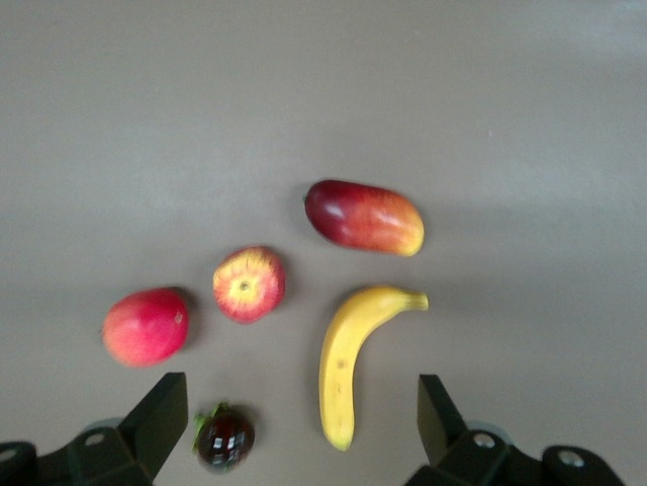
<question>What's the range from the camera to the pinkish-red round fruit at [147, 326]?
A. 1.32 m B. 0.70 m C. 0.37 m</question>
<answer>C.</answer>
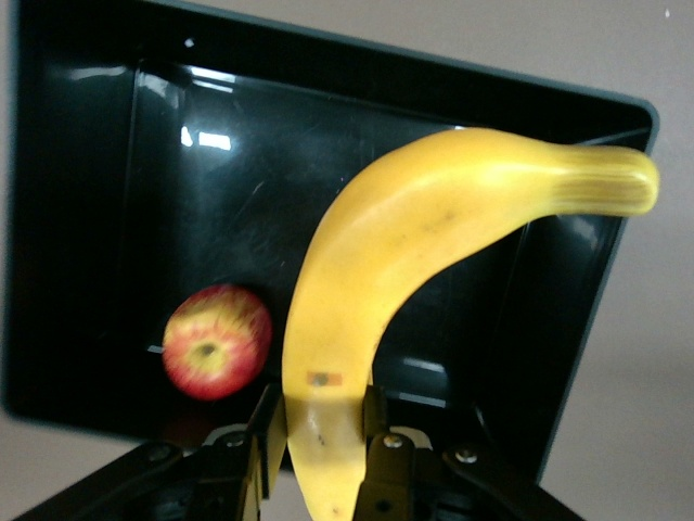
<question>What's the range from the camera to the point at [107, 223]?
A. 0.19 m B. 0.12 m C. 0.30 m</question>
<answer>C.</answer>
